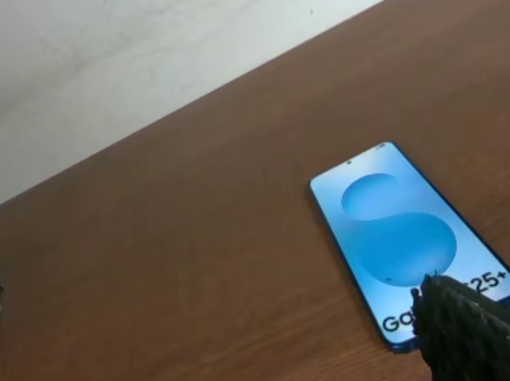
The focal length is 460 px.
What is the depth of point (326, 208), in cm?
33.5
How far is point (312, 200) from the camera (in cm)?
36.1
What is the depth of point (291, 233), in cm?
34.3
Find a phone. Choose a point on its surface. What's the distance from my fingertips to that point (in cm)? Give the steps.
Where the fingertips would meet: pixel (211, 296), depth ≈ 9.5 cm
Phone: pixel (405, 239), depth ≈ 28.0 cm
Ahead = object depth - fingertip depth = 28.0 - 9.5 = 18.5 cm
Right of the fingertips ≈ 11.9 cm
Down from the fingertips ≈ 3.0 cm
Straight-line distance = sqrt(ahead^2 + right^2 + down^2) = sqrt(18.5^2 + 11.9^2 + 3.0^2) = 22.2 cm
